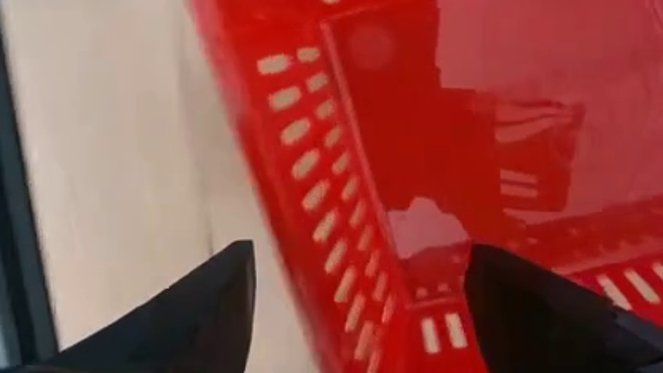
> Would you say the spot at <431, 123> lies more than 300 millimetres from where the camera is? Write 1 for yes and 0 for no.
0
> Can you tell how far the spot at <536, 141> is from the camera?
140 millimetres
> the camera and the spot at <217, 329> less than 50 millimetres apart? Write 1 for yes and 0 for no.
0
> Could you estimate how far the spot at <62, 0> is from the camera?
139 millimetres
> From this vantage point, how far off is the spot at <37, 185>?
155 millimetres
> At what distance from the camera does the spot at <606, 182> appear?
142 millimetres
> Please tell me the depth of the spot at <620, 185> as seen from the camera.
142 millimetres
